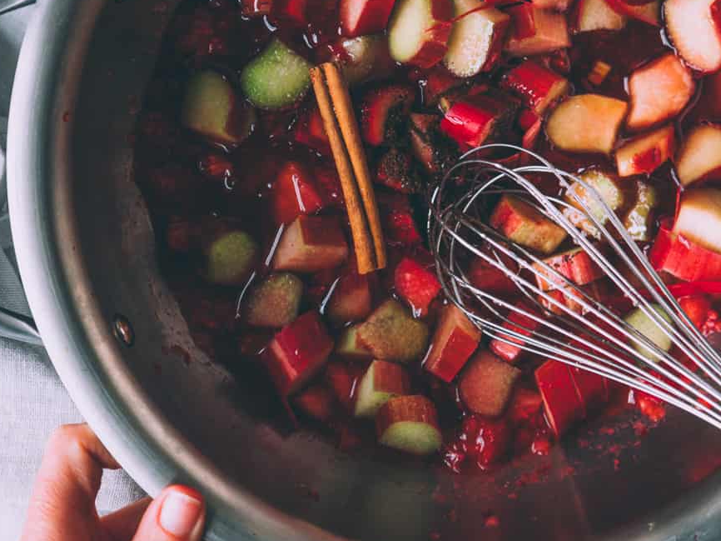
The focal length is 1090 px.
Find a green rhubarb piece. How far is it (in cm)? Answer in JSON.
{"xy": [275, 77], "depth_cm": 39.0}
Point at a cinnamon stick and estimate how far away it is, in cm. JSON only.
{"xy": [345, 174], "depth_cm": 38.7}
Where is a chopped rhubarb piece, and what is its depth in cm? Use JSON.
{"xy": [421, 22], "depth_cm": 39.0}
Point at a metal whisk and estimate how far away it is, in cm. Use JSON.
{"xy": [573, 307], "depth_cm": 40.7}
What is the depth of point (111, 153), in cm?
36.5
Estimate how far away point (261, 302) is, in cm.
39.5
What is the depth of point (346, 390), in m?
0.402
